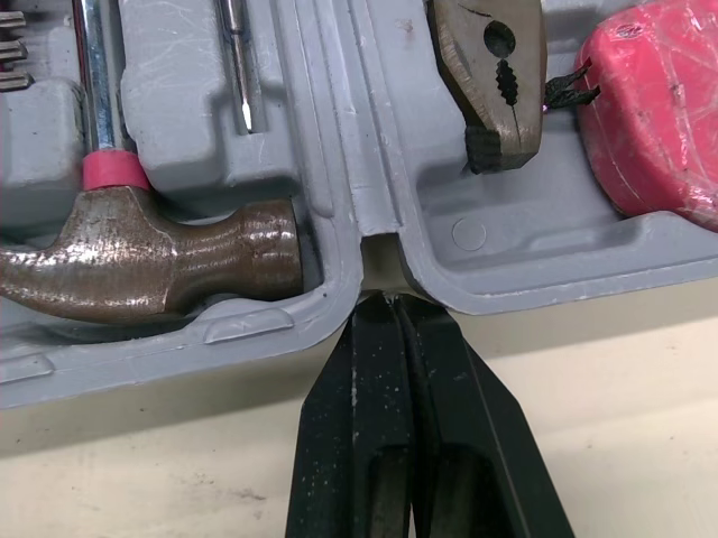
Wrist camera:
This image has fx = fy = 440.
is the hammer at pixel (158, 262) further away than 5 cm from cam Yes.
